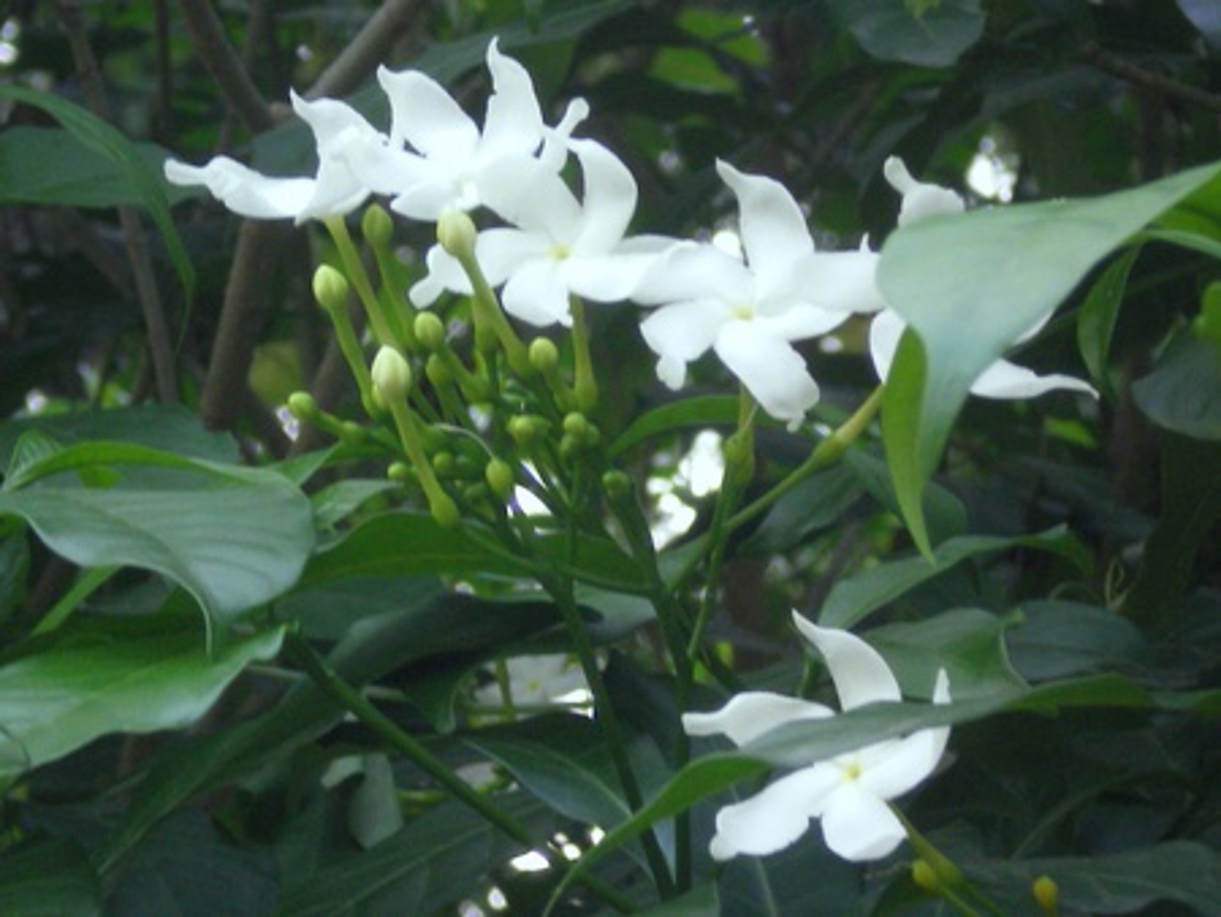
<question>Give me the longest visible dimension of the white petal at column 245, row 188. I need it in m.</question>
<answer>0.023 m or so.</answer>
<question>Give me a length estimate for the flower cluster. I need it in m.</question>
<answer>Somewhere around 0.142 m.</answer>
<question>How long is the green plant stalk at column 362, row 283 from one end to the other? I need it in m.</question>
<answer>My estimate is 0.023 m.</answer>
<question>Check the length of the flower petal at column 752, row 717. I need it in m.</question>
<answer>It comes to about 0.021 m.</answer>
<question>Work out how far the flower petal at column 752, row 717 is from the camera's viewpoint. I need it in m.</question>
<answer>Depth: 0.447 m.</answer>
